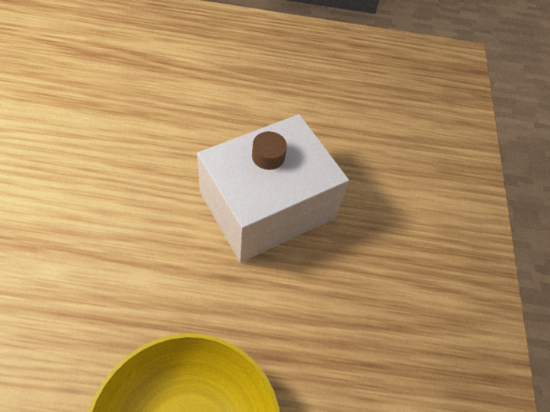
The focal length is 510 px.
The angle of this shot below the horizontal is 58°.
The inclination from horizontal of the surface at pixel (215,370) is 44°.
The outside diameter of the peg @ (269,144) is 3.0cm.
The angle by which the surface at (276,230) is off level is 90°.
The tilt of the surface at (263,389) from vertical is 24°.
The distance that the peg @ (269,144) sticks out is 1.7cm.
